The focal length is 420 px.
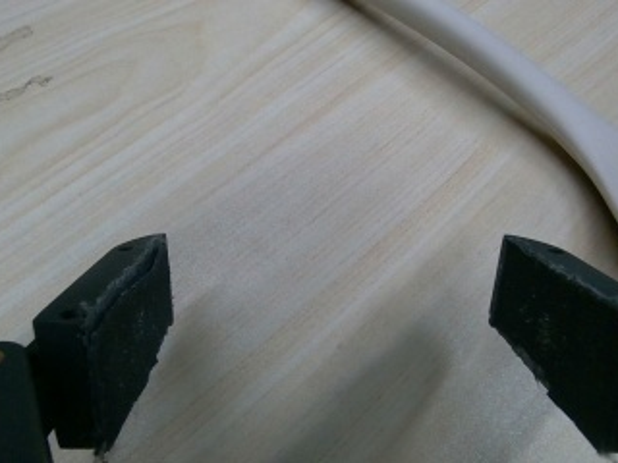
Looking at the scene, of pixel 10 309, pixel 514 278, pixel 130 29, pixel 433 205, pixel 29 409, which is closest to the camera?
pixel 29 409

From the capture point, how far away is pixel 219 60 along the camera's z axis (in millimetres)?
153

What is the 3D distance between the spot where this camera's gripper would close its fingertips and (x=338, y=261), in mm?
11

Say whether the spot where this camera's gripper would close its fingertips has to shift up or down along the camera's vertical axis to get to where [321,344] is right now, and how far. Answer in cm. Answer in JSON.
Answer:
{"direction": "down", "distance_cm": 2.3}

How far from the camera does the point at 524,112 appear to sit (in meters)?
0.154

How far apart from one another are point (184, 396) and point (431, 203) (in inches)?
3.62

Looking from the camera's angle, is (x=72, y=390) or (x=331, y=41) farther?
(x=331, y=41)

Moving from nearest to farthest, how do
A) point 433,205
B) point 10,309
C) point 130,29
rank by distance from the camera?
point 10,309
point 433,205
point 130,29

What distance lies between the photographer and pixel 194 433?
0.102 meters

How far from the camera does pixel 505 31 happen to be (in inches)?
6.79

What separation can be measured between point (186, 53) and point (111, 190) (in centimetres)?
6.2

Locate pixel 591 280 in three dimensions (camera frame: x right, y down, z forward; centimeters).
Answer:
(4.8, 0.8, 7.2)

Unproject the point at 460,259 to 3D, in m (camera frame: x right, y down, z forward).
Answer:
(0.046, 0.008, 0.127)

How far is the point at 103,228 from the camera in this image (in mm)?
122

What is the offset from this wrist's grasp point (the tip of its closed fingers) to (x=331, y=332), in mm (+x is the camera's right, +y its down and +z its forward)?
(0, 20, 1)

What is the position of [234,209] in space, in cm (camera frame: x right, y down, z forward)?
(-2.3, -0.7, 12.8)

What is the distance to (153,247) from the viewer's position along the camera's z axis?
0.278 feet

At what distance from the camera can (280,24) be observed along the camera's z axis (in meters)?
0.164

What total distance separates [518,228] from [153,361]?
11.3 cm

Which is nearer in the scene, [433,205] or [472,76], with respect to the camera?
[433,205]

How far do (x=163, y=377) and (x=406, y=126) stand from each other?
111mm

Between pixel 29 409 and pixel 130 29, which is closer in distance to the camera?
pixel 29 409

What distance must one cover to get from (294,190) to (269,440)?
72 millimetres

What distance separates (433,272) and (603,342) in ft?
0.195

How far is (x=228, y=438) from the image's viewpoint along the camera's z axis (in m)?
0.102

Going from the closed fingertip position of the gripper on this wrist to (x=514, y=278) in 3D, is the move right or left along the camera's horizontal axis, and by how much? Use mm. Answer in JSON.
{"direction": "right", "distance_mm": 36}

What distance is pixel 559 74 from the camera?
16.4 cm
